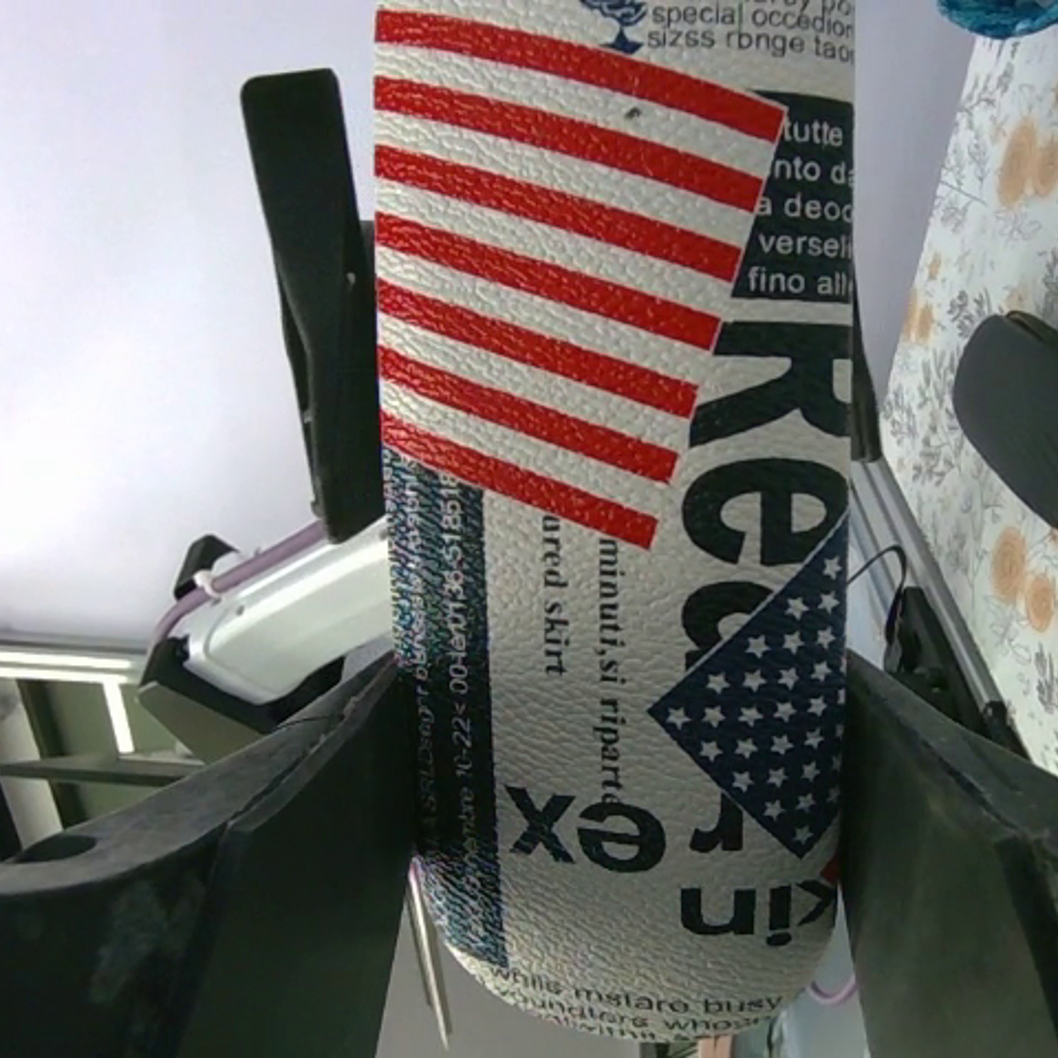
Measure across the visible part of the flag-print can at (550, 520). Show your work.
Physical size ≈ 5.4 cm
Edge pixels: (391, 520), (845, 520)
Size in pixels = 845 - 391 = 454 px
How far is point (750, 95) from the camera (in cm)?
10.0
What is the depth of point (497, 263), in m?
0.106
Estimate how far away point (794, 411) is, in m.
0.108
